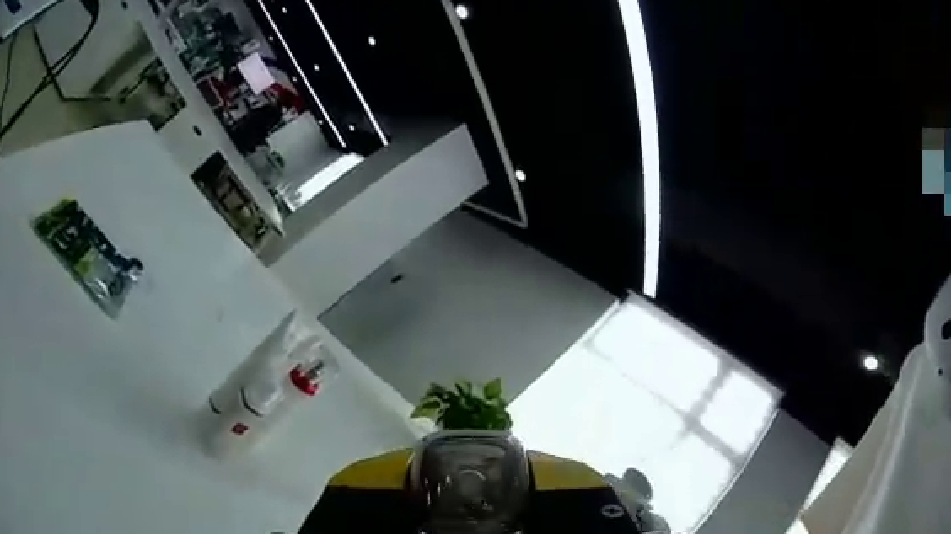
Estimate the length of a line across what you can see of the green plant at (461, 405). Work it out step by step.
True span ≈ 34.6 cm
Endpoints: (417, 405), (508, 405)
Span in the image = 508 − 417 = 91 px
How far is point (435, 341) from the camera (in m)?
3.238
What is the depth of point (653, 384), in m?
2.430
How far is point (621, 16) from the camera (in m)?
1.136
